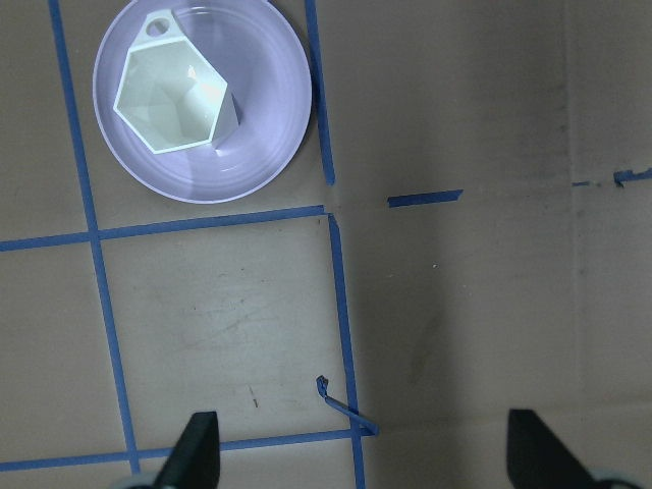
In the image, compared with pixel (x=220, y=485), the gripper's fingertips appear higher.
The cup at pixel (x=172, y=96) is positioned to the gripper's left.
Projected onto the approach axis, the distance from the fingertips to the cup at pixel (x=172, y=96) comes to 29.2 cm.
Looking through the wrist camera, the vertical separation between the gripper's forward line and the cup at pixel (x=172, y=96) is 16.6 cm up.
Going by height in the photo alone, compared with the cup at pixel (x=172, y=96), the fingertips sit lower.
